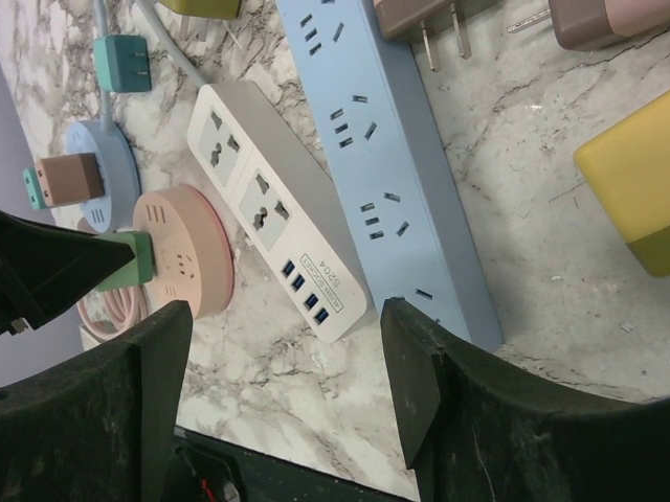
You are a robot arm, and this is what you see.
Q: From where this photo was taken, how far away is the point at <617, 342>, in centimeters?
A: Approximately 17.1 centimeters.
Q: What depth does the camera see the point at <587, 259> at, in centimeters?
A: The camera is 17.0 centimeters from the point at <587, 259>.
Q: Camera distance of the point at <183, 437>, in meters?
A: Roughly 0.508 meters from the viewpoint.
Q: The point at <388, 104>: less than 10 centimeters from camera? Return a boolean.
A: False
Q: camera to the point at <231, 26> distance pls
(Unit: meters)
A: Close to 0.269 meters.
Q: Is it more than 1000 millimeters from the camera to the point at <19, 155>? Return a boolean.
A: False
